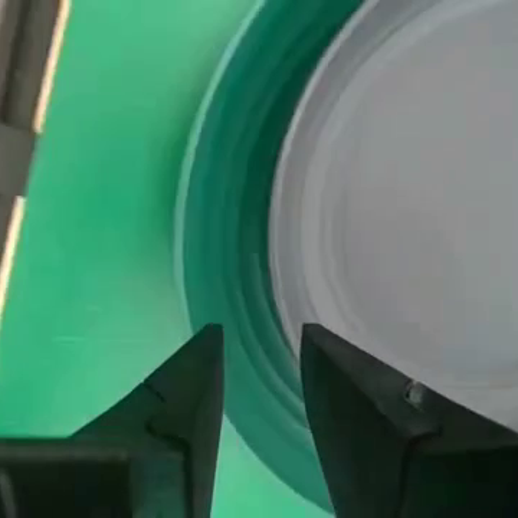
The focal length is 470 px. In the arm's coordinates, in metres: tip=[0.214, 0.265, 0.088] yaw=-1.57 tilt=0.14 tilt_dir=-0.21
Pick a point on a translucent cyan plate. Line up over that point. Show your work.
Translucent cyan plate: at (474, 216)
Where the gripper would land: (242, 280)
Offset right in the image: about 0.088 m
Offset up in the image: about 0.020 m
Image right, in the arm's axes = (cos(yaw), sin(yaw)) = (cos(-1.57), sin(-1.57)) = (0.001, -1.000)
Image up, in the arm's axes = (-sin(yaw), cos(yaw)) = (1.000, 0.001)
Move = offset right * image right + offset up * image up = 0.088 * (0.001, -1.000) + 0.020 * (1.000, 0.001) = (0.020, -0.088) m
Goal = tip + move = (0.214, 0.265) + (0.020, -0.088) = (0.234, 0.177) m
Distance to move = sqrt(0.020^2 + (-0.088)^2) = 0.090 m
Lined up before moving (within 0.02 m)? 0.090 >= 0.02, so no
